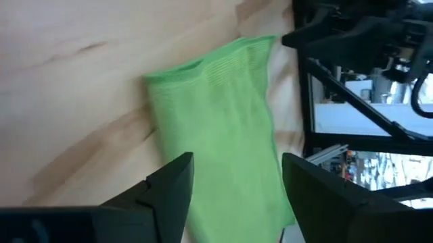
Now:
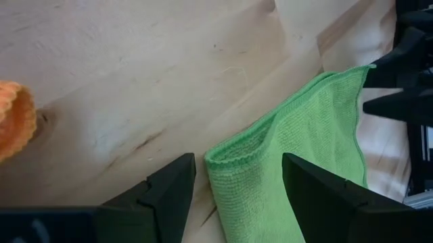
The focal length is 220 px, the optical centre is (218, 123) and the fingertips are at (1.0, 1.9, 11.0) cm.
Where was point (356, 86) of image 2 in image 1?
[265, 52]
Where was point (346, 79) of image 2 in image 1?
[258, 44]
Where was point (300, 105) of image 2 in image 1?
[224, 56]
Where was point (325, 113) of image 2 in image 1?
[242, 69]
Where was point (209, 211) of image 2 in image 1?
[147, 133]
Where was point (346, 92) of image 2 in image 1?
[258, 57]
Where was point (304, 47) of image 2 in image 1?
[225, 10]
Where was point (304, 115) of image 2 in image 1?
[225, 67]
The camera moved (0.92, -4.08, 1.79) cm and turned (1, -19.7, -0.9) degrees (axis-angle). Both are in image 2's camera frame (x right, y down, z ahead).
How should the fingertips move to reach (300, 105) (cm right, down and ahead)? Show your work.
In image 1: (224, 56)
Lens distortion: small
With the camera's turn undone = (224, 56) rotated by (-1, 19.7, 0.9) degrees = (304, 56)
Disparity in y = 56 - 105 = -49 px
Pixels from centre = 56 - 123 = -67 px
Depth = (focal length * move down - pixels from centre * move ahead) / disparity = (220 * (-4.08) - (-67) * 1.79) / (-49) = (-897.6 - (-119.93)) / (-49) = -777.67 / (-49) = 15.9 cm
Right of the camera = (x - centre x) * depth / focal length = (300 - 218) * 15.9 / 220 = 5.9 cm
Down from the camera = (y - centre y) * depth / focal length = (105 - 123) * 15.9 / 220 = -1.3 cm
From the fingertips = (right, down, depth) - fingertips = (5.9, -1.3, 15.9) - (1.0, 1.9, 11.0) = (4.9, -3.2, 4.9) cm
If I closed now, would that point be between the fingertips? no
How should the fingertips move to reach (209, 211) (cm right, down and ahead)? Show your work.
In image 1: (147, 133)
Lens distortion: small
With the camera's turn undone = (147, 133) rotated by (-1, 19.7, 0.9) degrees = (225, 136)
Disparity in y = 136 - 211 = -75 px
Pixels from centre = 136 - 123 = 13 px
Depth = (focal length * move down - pixels from centre * move ahead) / disparity = (220 * (-4.08) - 13 * 1.79) / (-75) = (-897.6 - 23.27) / (-75) = -920.87 / (-75) = 12.3 cm
Right of the camera = (x - centre x) * depth / focal length = (209 - 218) * 12.3 / 220 = -0.5 cm
Down from the camera = (y - centre y) * depth / focal length = (211 - 123) * 12.3 / 220 = 4.9 cm
From the fingertips = (right, down, depth) - fingertips = (-0.5, 4.9, 12.3) - (1.0, 1.9, 11.0) = (-1.5, 3.0, 1.3) cm
If I closed now, would that point be between the fingertips? no
